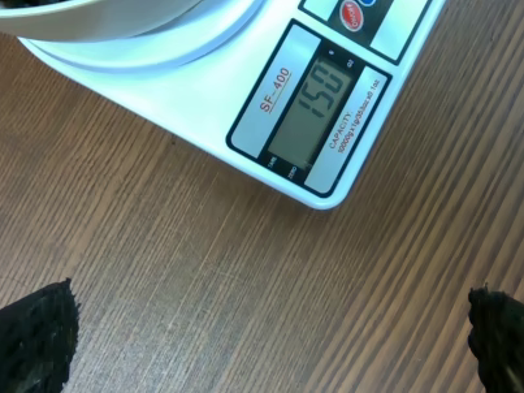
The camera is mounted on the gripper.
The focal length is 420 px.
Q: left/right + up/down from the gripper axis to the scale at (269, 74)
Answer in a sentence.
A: In the plane at right angles to the fingers, the tool must move to align with the scale by 0.2 inches left and 0.8 inches up.
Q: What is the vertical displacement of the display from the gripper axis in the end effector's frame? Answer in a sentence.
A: In the wrist camera image, the vertical offset of the display from the gripper's pointing line is 0.4 inches up.
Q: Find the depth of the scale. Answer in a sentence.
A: The camera is separated from the scale by 7.8 inches.
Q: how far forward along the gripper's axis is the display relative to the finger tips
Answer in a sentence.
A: Ignoring sideways offset, the display is ahead of the fingertips along the tool axis by 4.8 inches.
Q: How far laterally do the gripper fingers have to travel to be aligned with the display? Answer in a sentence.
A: The TCP must translate sideways to align with the display, by 0.7 inches right.
